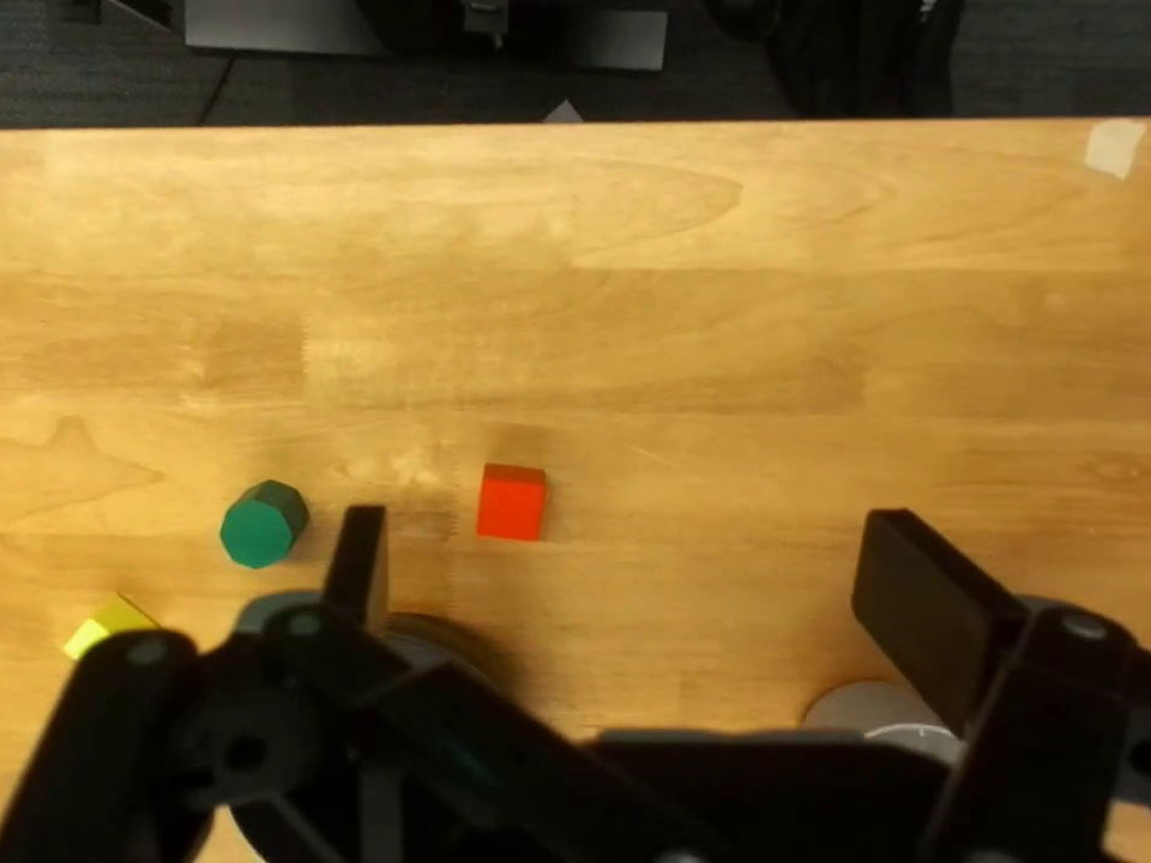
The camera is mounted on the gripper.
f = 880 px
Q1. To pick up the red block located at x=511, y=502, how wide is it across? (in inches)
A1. about 1.4 inches

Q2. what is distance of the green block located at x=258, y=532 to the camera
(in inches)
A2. about 18.3 inches

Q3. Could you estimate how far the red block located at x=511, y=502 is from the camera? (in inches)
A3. about 18.0 inches

